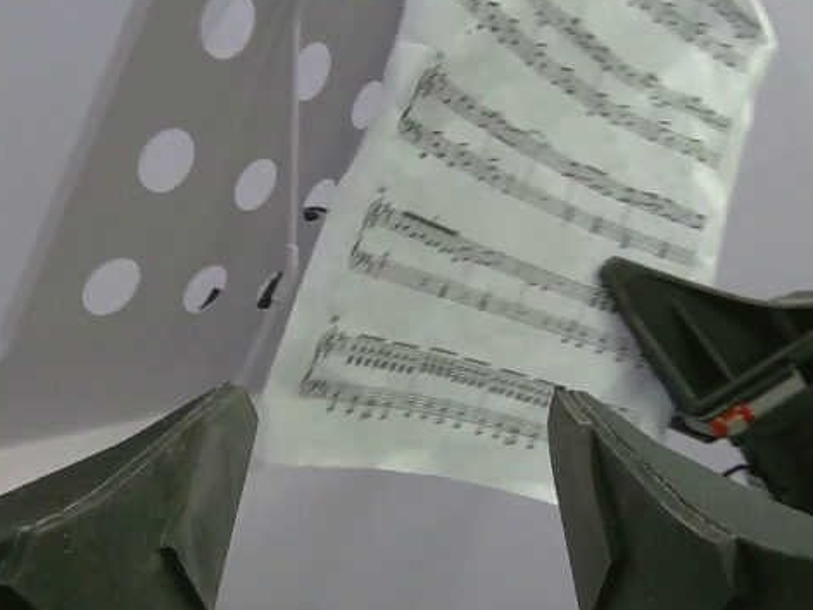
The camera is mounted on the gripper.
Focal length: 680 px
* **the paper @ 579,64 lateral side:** Right
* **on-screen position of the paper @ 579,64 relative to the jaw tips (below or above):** Above
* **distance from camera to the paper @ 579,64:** 28.1 cm
